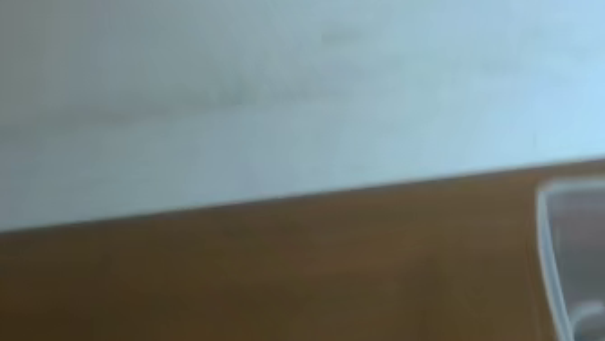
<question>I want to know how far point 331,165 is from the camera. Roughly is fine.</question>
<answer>0.64 meters.</answer>
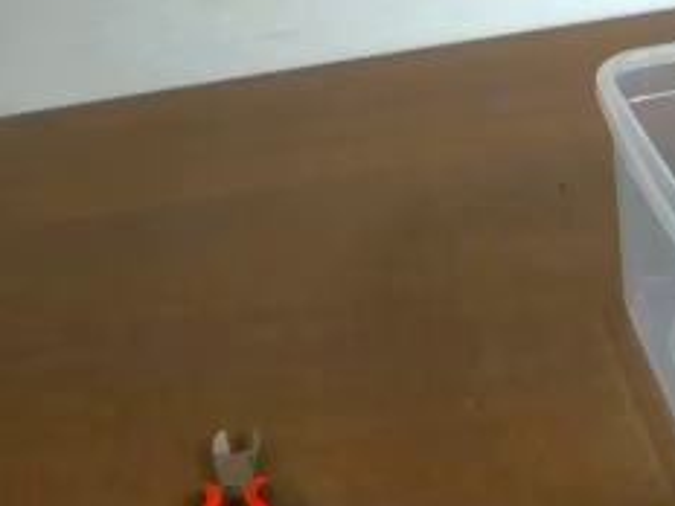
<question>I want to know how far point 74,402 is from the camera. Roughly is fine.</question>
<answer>0.37 meters.</answer>
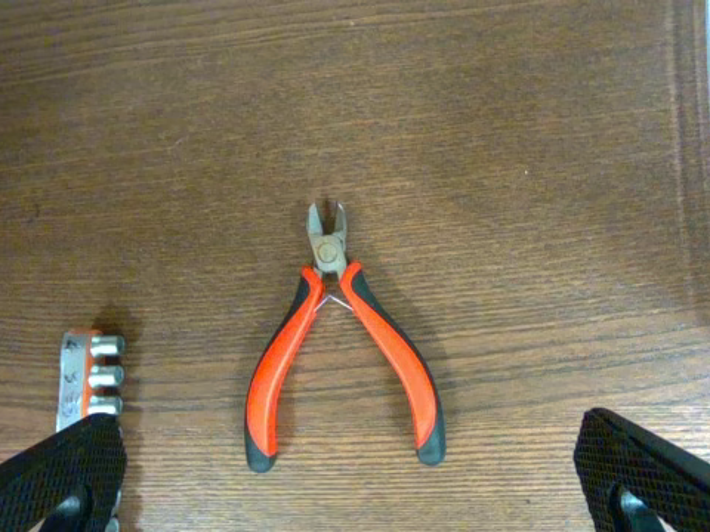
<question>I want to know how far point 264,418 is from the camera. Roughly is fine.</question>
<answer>0.18 meters.</answer>
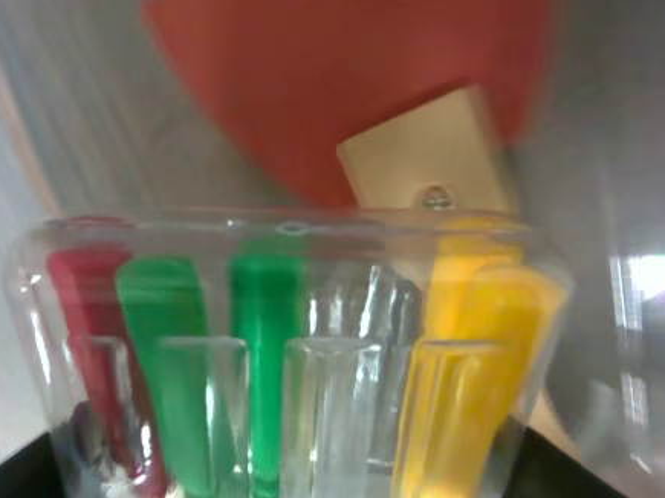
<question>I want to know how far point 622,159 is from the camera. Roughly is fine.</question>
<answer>0.15 meters.</answer>
